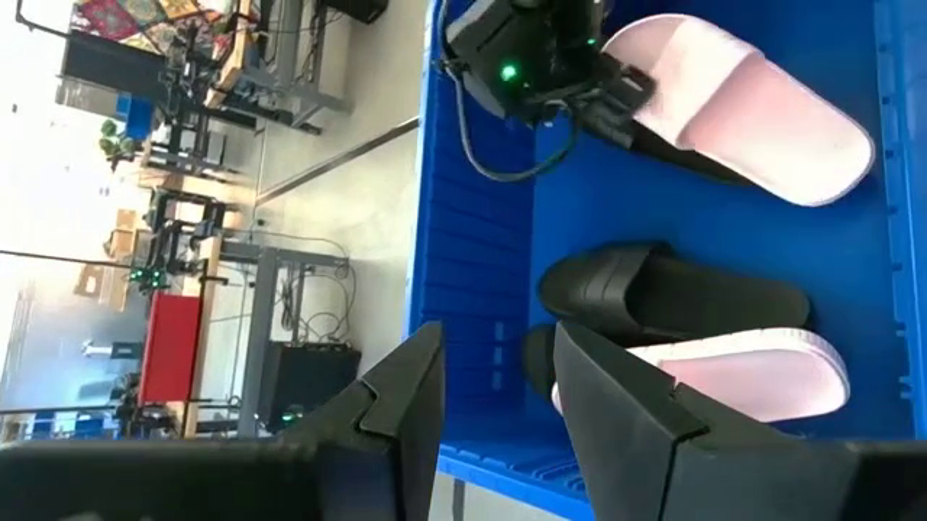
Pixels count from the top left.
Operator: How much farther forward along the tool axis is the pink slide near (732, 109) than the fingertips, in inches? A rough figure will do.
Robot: 12
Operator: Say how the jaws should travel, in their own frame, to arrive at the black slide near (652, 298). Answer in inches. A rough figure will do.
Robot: right: 7; down: 5; forward: 13
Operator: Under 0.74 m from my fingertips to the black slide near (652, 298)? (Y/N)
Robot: Y.
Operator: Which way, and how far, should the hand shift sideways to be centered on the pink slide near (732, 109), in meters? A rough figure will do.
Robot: right: 0.21
